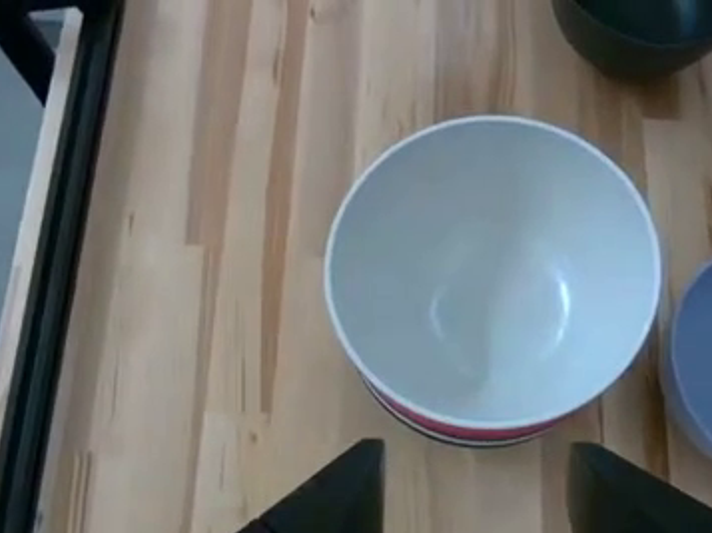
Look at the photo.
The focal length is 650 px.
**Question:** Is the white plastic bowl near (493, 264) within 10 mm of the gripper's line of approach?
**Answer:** Nope

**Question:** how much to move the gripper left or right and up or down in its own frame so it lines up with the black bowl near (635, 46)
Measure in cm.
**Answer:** 12.9 cm right / 10.7 cm up

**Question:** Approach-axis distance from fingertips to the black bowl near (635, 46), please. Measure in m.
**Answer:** 0.390 m

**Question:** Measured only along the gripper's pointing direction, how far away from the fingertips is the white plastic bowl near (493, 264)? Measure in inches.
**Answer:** 9.4 in

